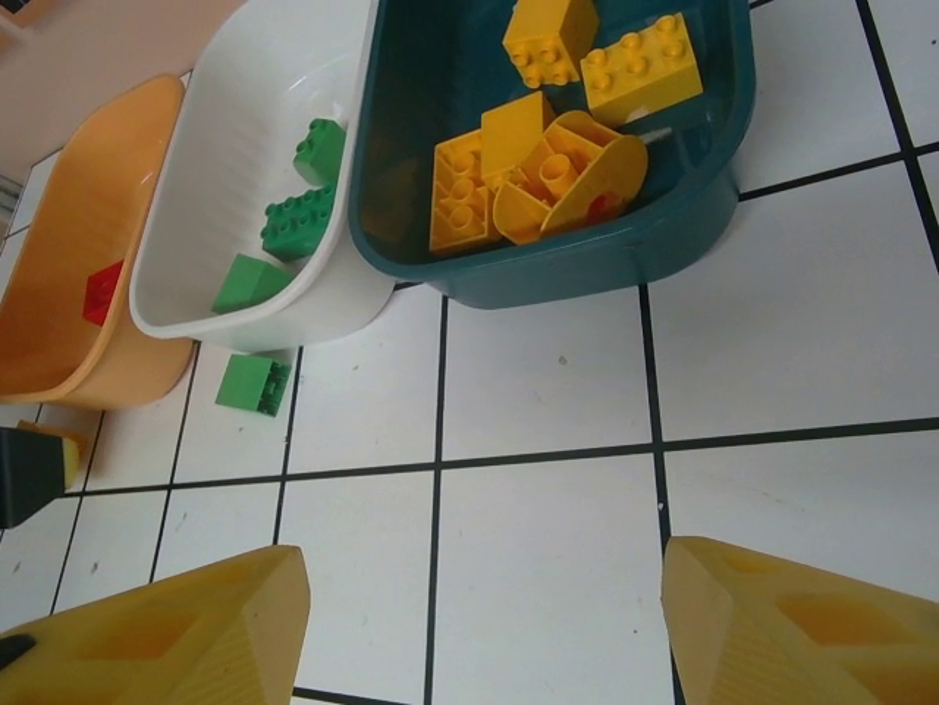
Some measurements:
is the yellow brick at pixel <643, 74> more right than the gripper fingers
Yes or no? yes
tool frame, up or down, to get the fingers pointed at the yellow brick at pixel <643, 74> up
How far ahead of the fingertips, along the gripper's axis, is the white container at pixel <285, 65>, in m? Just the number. 0.394
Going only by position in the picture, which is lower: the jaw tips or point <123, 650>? point <123, 650>
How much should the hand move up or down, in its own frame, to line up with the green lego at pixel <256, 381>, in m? down: 0.086
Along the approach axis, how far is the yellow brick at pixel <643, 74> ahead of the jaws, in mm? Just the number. 214
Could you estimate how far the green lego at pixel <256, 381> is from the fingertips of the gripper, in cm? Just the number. 26.7
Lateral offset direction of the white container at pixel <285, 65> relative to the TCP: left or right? left
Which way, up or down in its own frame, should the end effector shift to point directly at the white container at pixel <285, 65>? up
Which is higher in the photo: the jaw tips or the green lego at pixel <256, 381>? the green lego at pixel <256, 381>
